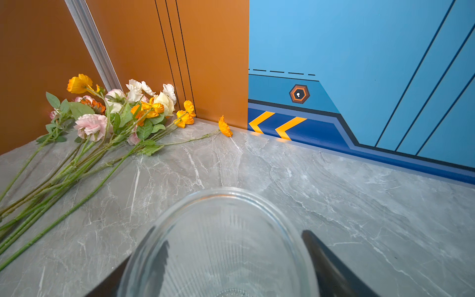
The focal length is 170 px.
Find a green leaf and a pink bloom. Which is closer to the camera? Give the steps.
Green leaf: pixel (53, 100), depth ≈ 55.1 cm
Pink bloom: pixel (91, 124), depth ≈ 42.1 cm
Compare the depths: 42.1 < 55.1
Closer to the camera: pink bloom
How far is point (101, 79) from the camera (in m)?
0.69
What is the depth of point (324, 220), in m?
0.28
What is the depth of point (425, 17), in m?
0.26
